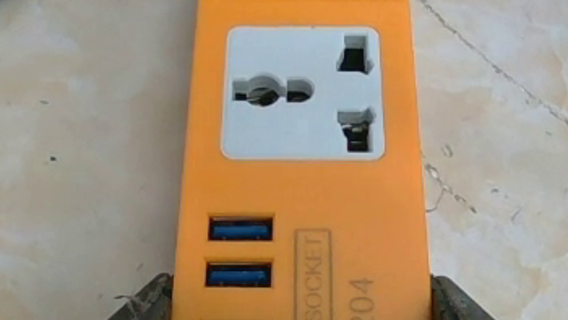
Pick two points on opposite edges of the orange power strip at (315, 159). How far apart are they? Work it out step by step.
Actual size ≈ 4.7 cm
Opposite edges: (185, 159), (417, 159)
Size in the image = 417 - 185 = 232 px
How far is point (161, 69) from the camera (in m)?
0.187
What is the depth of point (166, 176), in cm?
17.5
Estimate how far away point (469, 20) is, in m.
0.204
